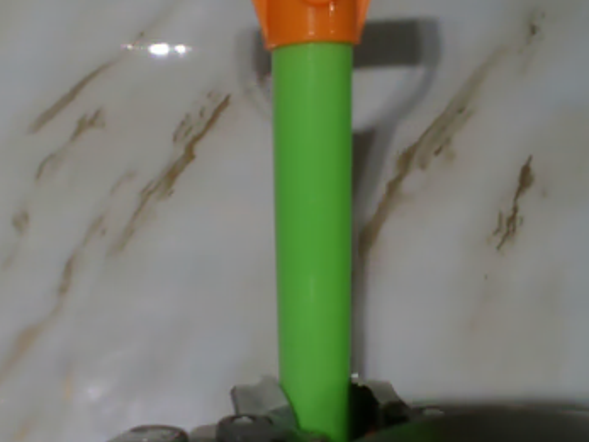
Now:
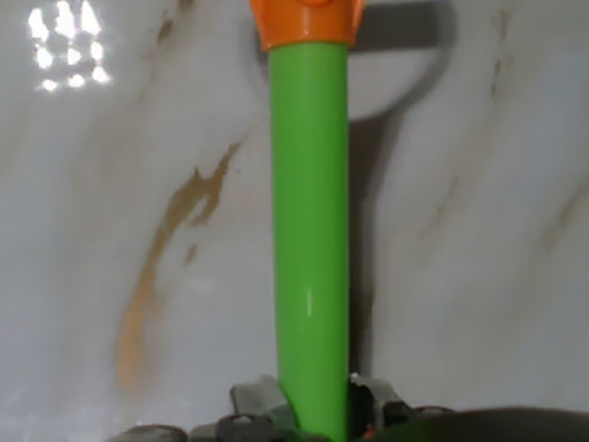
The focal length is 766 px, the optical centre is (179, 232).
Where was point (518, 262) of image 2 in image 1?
out of view
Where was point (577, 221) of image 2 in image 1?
out of view
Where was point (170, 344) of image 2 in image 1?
out of view
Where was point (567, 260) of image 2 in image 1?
out of view
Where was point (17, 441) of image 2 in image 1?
out of view
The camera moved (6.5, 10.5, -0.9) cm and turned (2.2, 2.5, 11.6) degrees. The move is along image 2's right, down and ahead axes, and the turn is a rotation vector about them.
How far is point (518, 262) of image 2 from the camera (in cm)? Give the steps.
In image 1: out of view, so can't triangulate
Depth by eye ~ 29.3 cm
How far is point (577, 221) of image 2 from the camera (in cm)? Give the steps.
In image 1: out of view, so can't triangulate
Depth by eye ~ 29.6 cm
